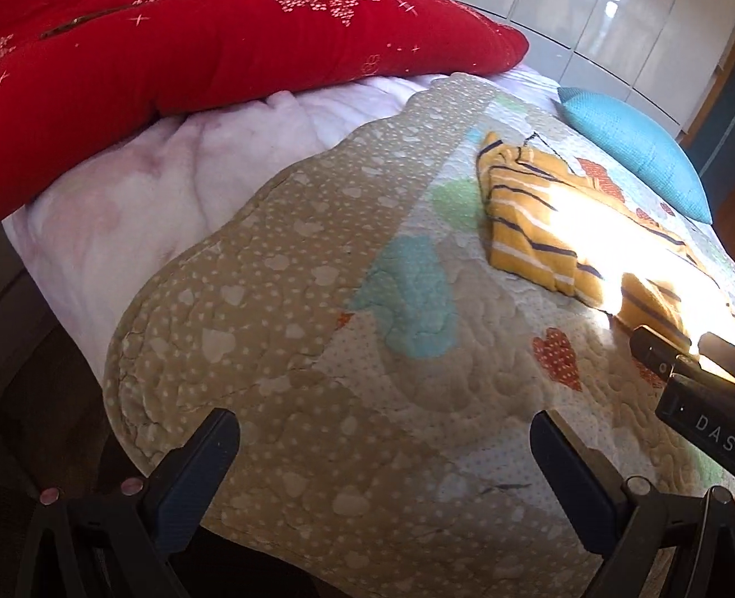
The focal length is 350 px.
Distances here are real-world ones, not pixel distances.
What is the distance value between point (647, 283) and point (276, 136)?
0.357 meters

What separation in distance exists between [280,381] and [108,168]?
0.226 m

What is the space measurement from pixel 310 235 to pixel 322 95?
27.8cm

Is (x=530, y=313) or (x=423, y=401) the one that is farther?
(x=530, y=313)

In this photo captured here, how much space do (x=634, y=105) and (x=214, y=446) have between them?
241.1 cm

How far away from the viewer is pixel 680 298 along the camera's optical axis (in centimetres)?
22.2

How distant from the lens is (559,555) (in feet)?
0.407

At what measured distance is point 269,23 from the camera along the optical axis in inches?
10.24

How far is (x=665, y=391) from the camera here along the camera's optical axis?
97 mm

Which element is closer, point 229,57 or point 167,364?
point 167,364

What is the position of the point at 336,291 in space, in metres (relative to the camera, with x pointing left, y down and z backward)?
(0.016, -0.004, -0.179)

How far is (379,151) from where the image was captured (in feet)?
0.981

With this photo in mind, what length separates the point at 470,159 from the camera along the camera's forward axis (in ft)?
1.104

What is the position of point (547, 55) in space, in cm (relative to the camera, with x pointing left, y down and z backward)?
(-104.4, -146.9, -146.8)

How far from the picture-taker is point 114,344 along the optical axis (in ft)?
0.465

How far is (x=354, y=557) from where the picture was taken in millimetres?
133

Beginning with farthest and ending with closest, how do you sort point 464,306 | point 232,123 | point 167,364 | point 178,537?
point 232,123, point 464,306, point 167,364, point 178,537

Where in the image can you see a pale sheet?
(165,176)
